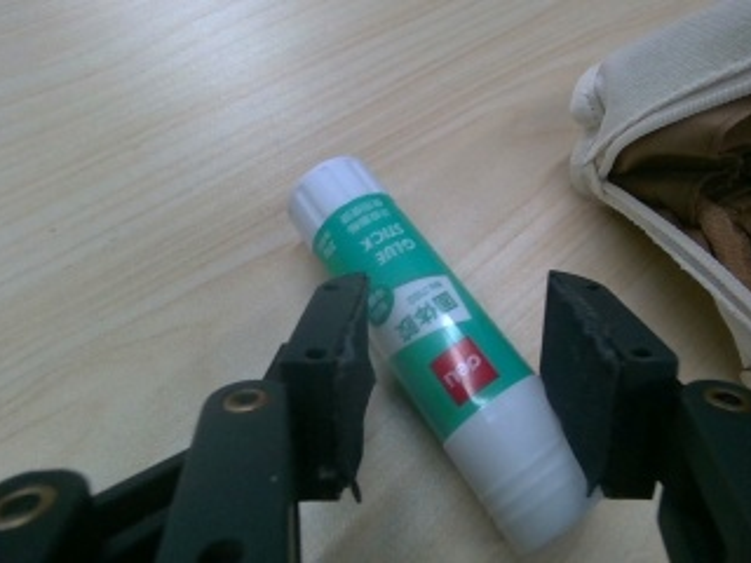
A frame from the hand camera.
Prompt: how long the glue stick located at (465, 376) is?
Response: around 9.8 cm

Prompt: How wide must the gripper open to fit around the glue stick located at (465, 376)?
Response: around 2.3 cm

